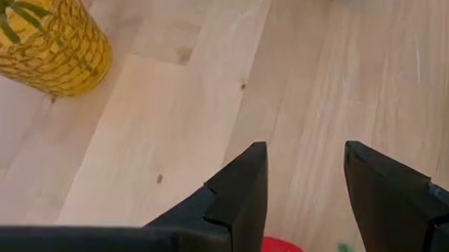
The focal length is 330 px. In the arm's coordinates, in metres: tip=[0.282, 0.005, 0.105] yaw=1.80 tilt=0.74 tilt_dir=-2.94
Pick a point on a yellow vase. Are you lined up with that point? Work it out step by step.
Yellow vase: at (21, 31)
Going straight down, the gripper lands at: (287, 200)
Offset right in the picture ≈ -0.142 m
Offset up in the picture ≈ 0.078 m
Picture right, in the arm's axes = (cos(yaw), sin(yaw)) = (cos(1.80), sin(1.80)) = (-0.227, 0.974)
Picture up, in the arm's axes = (-sin(yaw), cos(yaw)) = (-0.974, -0.227)
Move = offset right × picture right + offset up × picture up = -0.142 × (-0.227, 0.974) + 0.078 × (-0.974, -0.227) = (-0.044, -0.156) m
Goal = tip + move = (0.282, 0.005) + (-0.044, -0.156) = (0.238, -0.151) m
Distance to move = √((-0.044)² + (-0.156)²) = 0.162 m
Lined up (within 0.02 m)? 0.162 ≥ 0.02, so no
